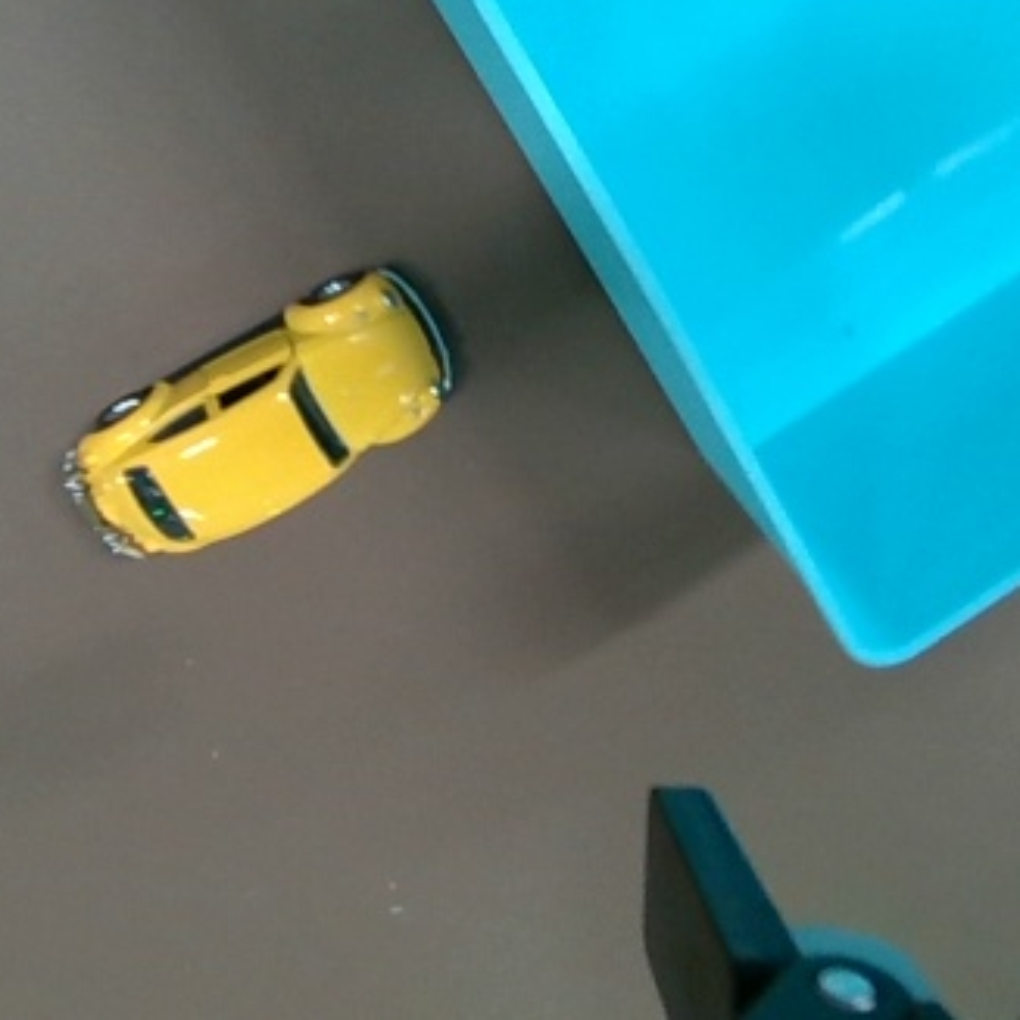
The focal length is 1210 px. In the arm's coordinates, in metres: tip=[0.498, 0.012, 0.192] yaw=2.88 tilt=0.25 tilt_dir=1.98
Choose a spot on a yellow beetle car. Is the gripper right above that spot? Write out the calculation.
Yellow beetle car: at (201, 456)
Going straight down, the gripper lands at: (236, 401)
Error right in the image ≈ -0.010 m
Error up in the image ≈ -0.014 m
Image right, in the arm's axes = (cos(yaw), sin(yaw)) = (cos(2.88), sin(2.88)) = (-0.966, 0.259)
Image up, in the arm's axes = (-sin(yaw), cos(yaw)) = (-0.259, -0.966)
Move = error right × image right + error up × image up = -0.010 × (-0.966, 0.259) + (-0.014) × (-0.259, -0.966) = (0.013, 0.011) m
Goal = tip + move = (0.498, 0.012) + (0.013, 0.011) = (0.511, 0.023) m
Length of the move = √(0.013² + 0.011²) = 0.017 m
Lined up (within 0.02 m)? 0.017 < 0.02, so yes
